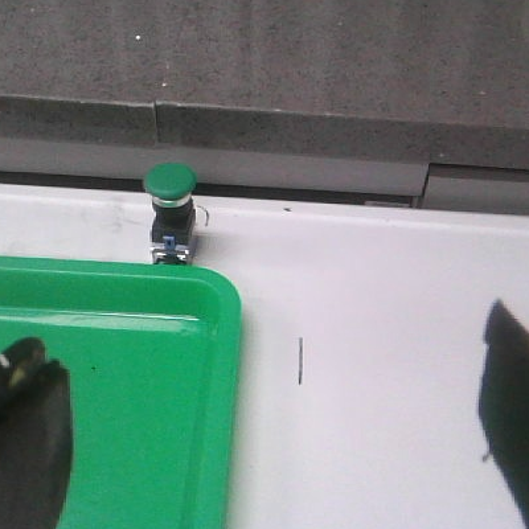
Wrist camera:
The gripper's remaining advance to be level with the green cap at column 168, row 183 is 14 inches.
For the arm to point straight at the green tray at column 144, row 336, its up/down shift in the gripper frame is 7 inches down.
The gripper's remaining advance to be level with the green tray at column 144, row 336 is 11 inches.
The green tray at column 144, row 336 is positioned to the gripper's left.
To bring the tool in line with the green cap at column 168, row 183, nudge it left.
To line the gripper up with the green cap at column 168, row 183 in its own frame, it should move 3 inches left and 3 inches down.
